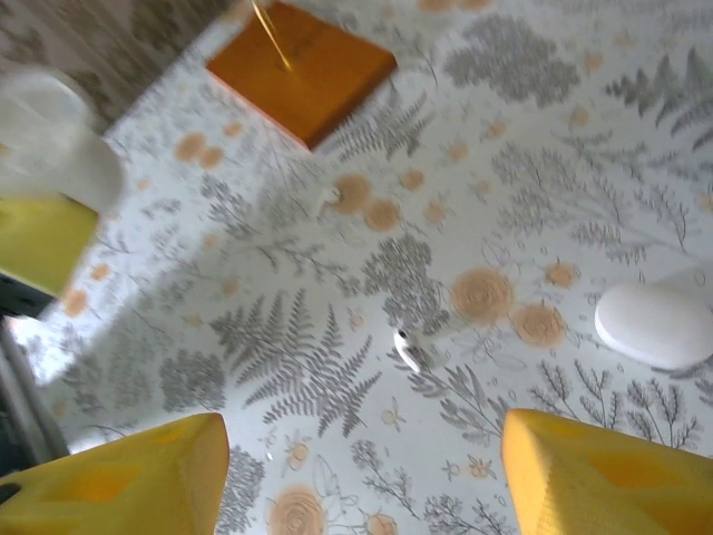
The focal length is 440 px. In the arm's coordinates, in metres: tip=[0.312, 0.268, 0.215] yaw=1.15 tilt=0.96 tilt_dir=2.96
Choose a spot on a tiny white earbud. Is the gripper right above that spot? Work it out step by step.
Tiny white earbud: at (410, 351)
Going straight down, the gripper lands at: (469, 469)
Offset right in the picture ≈ -0.031 m
Offset up in the picture ≈ 0.076 m
Picture right, in the arm's axes = (cos(yaw), sin(yaw)) = (cos(1.15), sin(1.15)) = (0.408, 0.913)
Picture up, in the arm's axes = (-sin(yaw), cos(yaw)) = (-0.913, 0.408)
Move = offset right · picture right + offset up · picture up = -0.031 · (0.408, 0.913) + 0.076 · (-0.913, 0.408) = (-0.082, 0.003) m
Goal = tip + move = (0.312, 0.268) + (-0.082, 0.003) = (0.230, 0.271) m
Length of the move = √((-0.082)² + 0.003²) = 0.082 m
Lined up (within 0.02 m)? 0.082 ≥ 0.02, so no
